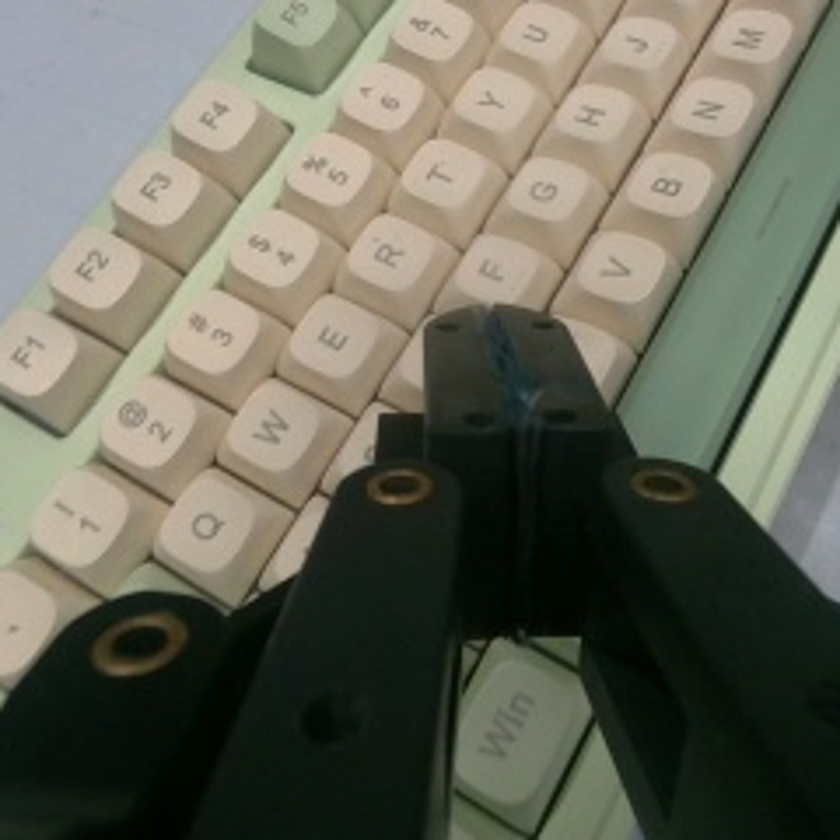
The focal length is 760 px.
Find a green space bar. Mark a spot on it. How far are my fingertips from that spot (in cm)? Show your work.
Where the fingertips would meet: at (482, 387), depth ≈ 10.8 cm
Green space bar: at (691, 383), depth ≈ 12.1 cm
Ahead = object depth - fingertip depth = 12.1 - 10.8 = 1.3 cm
Right of the fingertips ≈ 3.4 cm
Down from the fingertips ≈ -0.1 cm
Straight-line distance = √(ahead² + right² + down²) = √(1.3² + 3.4² + (-0.1)²) = 3.6 cm
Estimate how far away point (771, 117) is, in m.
0.14
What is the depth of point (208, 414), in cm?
12.9
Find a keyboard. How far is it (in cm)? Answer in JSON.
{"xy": [631, 166], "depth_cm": 14.3}
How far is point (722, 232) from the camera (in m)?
0.13
